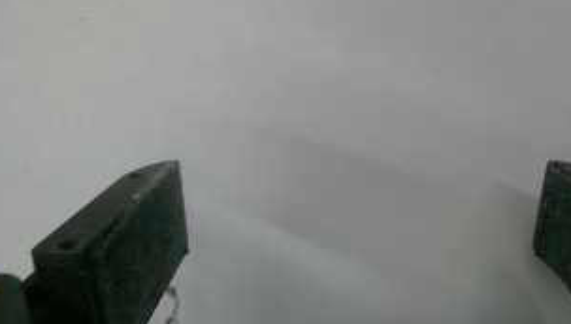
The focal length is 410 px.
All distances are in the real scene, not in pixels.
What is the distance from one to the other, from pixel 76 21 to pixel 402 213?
139 mm

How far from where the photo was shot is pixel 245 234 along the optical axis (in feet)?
0.41

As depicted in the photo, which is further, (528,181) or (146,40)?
(146,40)

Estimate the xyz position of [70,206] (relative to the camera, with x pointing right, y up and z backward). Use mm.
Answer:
(-72, -15, -145)

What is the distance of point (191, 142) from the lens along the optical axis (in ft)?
0.44

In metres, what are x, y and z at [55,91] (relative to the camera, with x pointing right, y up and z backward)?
(-0.083, 0.026, -0.157)

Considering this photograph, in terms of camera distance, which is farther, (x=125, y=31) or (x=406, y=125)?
(x=125, y=31)

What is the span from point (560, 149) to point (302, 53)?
7.9 cm

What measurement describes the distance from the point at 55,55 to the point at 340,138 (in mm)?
114

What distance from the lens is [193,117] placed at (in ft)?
0.45

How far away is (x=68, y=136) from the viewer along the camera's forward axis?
0.15 metres

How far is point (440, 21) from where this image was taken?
4.64 inches

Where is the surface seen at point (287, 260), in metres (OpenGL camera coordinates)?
(0.001, -0.028, -0.118)

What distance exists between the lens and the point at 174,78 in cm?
14.2

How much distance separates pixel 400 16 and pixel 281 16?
3.9cm

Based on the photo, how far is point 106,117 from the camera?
0.484 feet

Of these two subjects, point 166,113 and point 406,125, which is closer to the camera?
point 406,125

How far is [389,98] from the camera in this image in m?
0.12

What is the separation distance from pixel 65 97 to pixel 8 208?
4.3 cm

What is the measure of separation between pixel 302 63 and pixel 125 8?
73 millimetres

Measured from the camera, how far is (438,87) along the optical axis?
114 mm
